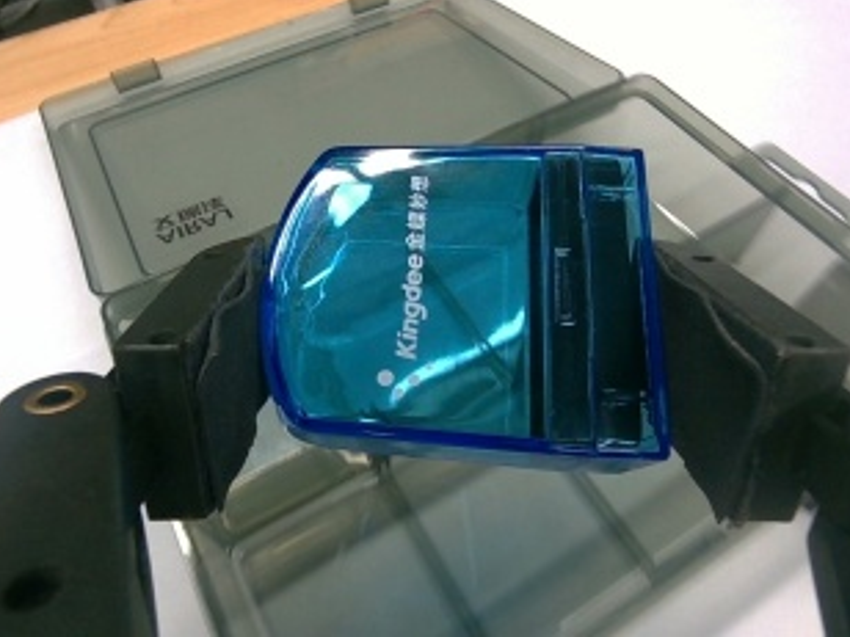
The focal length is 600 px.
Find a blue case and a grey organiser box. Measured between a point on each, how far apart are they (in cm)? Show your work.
Blue case: at (462, 307), depth: about 9.4 cm
Grey organiser box: at (357, 547), depth: about 16.4 cm
Difference in the image plane: about 7.0 cm
Depth difference = 16.4 - 9.4 = 7.0 cm
Distance = sqrt(difference in the image plane^2 + depth difference^2) = sqrt(7.0^2 + 7.0^2) = 9.9 cm
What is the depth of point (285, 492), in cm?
17.2
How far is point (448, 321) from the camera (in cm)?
9.3
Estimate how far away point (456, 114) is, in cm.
26.2
